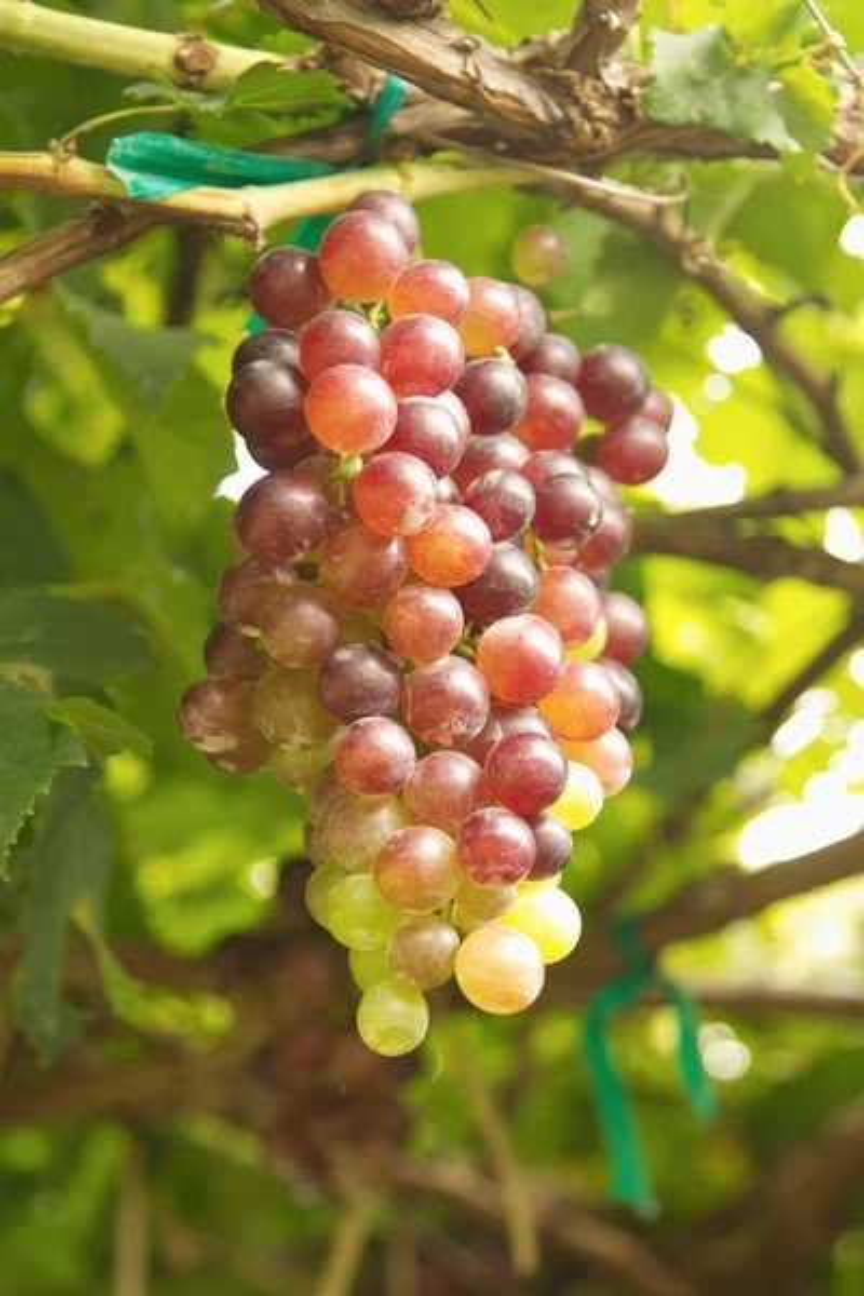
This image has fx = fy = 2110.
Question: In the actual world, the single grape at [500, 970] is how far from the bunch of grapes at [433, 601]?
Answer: Approx. 8.3 cm.

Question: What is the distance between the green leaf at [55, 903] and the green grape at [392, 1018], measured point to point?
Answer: Approx. 15.9 cm.

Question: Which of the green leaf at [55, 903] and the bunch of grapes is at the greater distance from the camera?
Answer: The green leaf.

